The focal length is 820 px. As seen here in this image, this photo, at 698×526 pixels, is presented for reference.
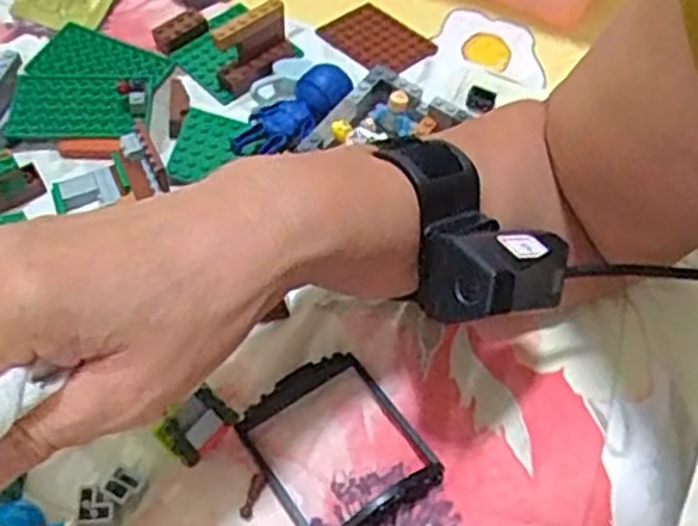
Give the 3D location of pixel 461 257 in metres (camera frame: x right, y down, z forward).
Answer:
(0.041, -0.002, 0.303)

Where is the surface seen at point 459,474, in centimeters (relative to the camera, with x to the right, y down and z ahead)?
(4.7, 9.1, 36.0)

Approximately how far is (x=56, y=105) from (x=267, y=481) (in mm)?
256

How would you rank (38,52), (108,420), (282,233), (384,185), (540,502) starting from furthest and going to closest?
(38,52)
(540,502)
(384,185)
(282,233)
(108,420)

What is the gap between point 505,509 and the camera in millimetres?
354

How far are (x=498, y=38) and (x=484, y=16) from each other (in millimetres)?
21

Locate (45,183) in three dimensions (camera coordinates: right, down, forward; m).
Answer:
(-0.168, -0.044, 0.449)

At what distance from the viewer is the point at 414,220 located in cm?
32.3

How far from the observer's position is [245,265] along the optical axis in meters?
0.263

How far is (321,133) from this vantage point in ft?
1.448

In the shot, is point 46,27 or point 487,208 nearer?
point 487,208

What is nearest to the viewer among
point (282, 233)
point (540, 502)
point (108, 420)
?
point (108, 420)

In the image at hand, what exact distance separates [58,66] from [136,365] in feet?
1.017

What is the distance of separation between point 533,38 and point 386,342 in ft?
0.808

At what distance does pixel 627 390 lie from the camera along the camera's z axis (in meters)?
0.395

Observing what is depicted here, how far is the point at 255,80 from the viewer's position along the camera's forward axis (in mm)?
473

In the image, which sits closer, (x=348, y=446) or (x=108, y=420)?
(x=108, y=420)

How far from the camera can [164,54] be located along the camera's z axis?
49.8 cm

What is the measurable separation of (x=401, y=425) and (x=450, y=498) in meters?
0.036

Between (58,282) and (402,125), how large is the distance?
25.2 centimetres

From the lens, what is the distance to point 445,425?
37.3cm

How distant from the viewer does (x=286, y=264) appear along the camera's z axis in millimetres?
274

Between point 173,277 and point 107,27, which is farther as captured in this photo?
point 107,27
